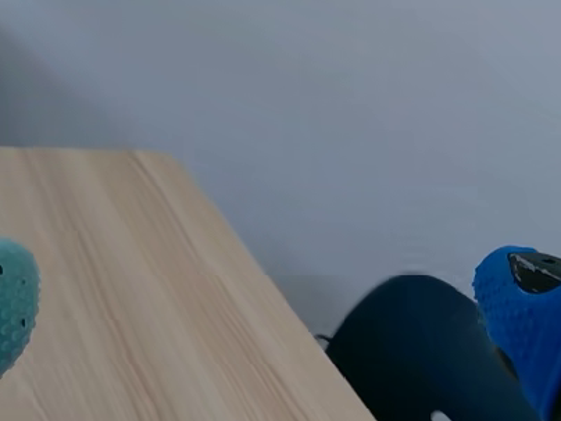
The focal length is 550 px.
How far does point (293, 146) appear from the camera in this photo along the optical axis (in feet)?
3.52

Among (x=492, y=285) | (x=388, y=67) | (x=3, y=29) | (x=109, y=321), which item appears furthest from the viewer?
(x=3, y=29)

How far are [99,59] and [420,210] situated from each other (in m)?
0.71

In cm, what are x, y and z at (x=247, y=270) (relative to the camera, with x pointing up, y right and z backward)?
(-7.9, -4.2, -71.3)

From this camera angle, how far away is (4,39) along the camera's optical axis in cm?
117.9

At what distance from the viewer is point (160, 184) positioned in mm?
815

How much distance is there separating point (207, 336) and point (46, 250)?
0.677ft

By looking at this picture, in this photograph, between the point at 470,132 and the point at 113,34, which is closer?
the point at 470,132

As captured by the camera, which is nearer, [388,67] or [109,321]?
[109,321]

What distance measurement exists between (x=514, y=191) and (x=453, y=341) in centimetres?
41.8

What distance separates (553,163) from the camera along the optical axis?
3.103 feet

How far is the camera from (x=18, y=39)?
1169 mm

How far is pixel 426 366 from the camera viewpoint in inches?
27.52

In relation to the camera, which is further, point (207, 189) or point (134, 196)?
point (207, 189)

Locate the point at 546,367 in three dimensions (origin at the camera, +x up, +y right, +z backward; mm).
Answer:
(-27, 47, -91)

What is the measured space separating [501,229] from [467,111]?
0.794 ft

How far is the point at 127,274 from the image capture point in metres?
0.63

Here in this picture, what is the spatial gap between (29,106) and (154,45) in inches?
13.92

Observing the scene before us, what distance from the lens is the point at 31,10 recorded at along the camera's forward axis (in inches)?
44.64

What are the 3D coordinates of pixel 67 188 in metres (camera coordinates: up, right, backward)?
(0.028, -0.278, -0.728)

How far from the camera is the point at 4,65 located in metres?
1.21

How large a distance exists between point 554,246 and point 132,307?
2.562ft

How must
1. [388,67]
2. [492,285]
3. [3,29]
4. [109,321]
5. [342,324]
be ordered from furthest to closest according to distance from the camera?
[3,29], [388,67], [342,324], [109,321], [492,285]
